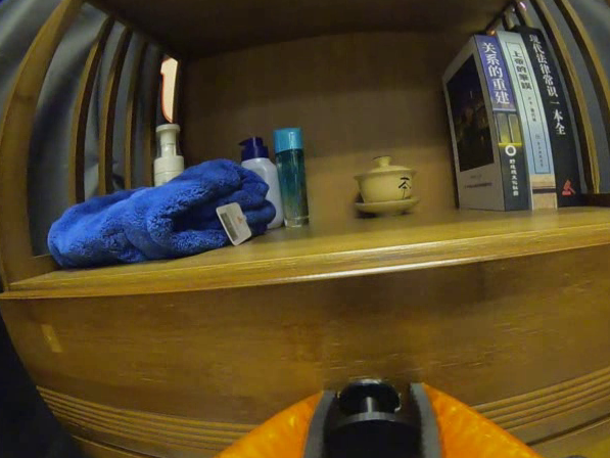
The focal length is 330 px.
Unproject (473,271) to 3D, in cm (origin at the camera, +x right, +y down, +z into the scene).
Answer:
(7.4, 2.1, 13.2)

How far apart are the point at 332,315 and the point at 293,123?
460mm

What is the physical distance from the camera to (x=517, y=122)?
0.296 metres

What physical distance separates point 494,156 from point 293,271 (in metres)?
0.297

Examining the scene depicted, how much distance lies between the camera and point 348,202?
52.2cm

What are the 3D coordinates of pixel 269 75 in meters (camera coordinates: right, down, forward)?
(-0.076, -0.310, 0.532)

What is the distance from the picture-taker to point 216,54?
0.543m

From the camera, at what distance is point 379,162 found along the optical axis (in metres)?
0.439

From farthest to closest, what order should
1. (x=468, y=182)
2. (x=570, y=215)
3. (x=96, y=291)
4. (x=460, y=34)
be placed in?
(x=460, y=34) > (x=468, y=182) > (x=570, y=215) > (x=96, y=291)

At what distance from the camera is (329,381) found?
0.142 metres

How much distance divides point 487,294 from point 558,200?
10.53 inches

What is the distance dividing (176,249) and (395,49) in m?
0.531

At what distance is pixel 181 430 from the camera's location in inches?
6.17

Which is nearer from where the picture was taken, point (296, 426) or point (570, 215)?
point (296, 426)

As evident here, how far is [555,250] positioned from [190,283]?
0.178 meters

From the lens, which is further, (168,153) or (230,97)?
(230,97)

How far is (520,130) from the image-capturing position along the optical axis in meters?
0.296

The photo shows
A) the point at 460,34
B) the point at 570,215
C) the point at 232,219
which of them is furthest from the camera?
the point at 460,34

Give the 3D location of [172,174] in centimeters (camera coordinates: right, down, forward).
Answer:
(-19.2, -9.1, 44.7)

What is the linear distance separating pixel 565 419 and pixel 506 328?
0.090 meters

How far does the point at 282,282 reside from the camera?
14.6 cm

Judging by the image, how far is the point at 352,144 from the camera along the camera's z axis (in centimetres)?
51.8

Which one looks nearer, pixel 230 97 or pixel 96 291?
pixel 96 291
